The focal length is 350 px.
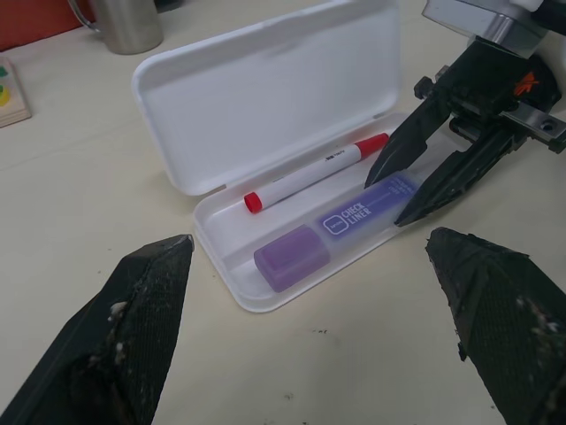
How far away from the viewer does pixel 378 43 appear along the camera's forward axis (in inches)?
10.36

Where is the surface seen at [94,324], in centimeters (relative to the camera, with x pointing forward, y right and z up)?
(6.0, -3.3, -1.9)

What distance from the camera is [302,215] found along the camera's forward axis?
0.243m

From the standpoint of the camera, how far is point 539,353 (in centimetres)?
6.1

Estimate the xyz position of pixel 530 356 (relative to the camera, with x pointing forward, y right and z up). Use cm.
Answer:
(6.3, 4.5, -2.6)

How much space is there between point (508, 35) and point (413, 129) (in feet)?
0.253

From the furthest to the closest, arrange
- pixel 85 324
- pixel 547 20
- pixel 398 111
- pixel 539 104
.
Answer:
1. pixel 398 111
2. pixel 539 104
3. pixel 547 20
4. pixel 85 324

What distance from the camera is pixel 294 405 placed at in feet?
0.557

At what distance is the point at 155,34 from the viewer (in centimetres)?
43.0

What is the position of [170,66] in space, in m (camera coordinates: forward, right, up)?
(0.193, -0.062, 0.082)

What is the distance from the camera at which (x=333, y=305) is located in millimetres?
203

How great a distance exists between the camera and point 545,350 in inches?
2.37

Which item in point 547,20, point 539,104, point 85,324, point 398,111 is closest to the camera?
point 85,324

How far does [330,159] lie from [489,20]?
12.8 centimetres

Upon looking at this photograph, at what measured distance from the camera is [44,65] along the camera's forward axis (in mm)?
416

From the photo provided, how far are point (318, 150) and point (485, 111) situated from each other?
11.4 cm

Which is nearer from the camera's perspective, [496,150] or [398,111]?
[496,150]

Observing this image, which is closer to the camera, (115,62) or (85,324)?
(85,324)

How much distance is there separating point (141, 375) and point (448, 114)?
246mm

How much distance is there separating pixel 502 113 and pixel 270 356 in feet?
0.623

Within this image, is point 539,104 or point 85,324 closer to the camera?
point 85,324

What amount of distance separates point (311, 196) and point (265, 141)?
5.1 cm

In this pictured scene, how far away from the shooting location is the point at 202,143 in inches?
8.81
